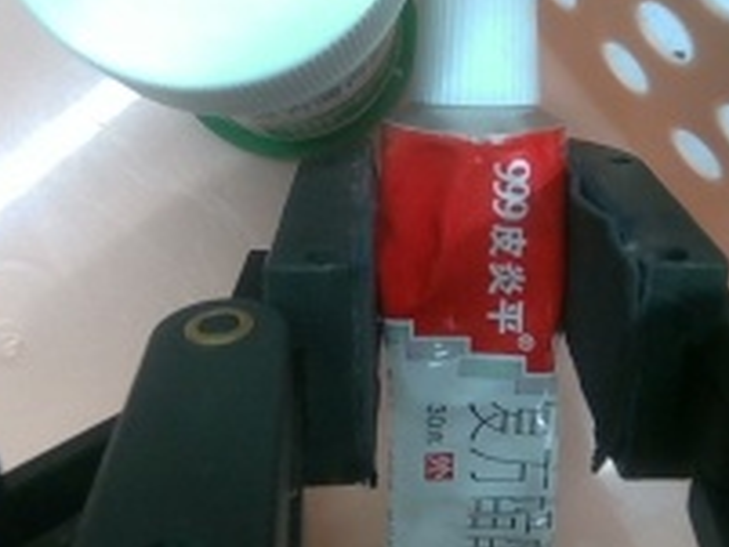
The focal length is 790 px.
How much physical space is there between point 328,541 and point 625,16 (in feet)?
0.29

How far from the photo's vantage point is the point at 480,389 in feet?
0.30

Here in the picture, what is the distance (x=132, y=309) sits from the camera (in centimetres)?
13.0

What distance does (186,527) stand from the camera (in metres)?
0.06

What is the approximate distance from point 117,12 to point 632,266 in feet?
0.18

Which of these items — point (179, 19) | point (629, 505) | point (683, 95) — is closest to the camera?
point (179, 19)

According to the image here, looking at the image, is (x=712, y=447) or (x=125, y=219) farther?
(x=125, y=219)

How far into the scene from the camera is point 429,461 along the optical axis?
9.6 cm

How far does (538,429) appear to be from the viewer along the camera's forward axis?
0.297 feet

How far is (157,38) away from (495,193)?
3.7 cm

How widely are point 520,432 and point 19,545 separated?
0.171 feet

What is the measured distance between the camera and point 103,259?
0.428 feet

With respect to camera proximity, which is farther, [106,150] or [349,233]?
[106,150]

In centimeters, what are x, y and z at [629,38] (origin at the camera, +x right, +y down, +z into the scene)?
(3.3, -3.0, 9.6)

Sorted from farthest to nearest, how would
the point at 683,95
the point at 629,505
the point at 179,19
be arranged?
the point at 629,505
the point at 683,95
the point at 179,19

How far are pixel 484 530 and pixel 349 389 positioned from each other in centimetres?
2.9

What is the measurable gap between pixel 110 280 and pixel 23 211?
0.059 feet

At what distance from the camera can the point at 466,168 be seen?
3.31 inches

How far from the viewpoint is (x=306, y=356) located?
0.263 feet

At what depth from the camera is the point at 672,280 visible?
0.07 meters

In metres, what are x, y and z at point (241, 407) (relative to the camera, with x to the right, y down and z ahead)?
(-0.010, 0.011, 0.066)

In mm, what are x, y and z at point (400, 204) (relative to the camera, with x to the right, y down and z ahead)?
(4, -8, 89)

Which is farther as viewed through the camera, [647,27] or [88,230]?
[88,230]
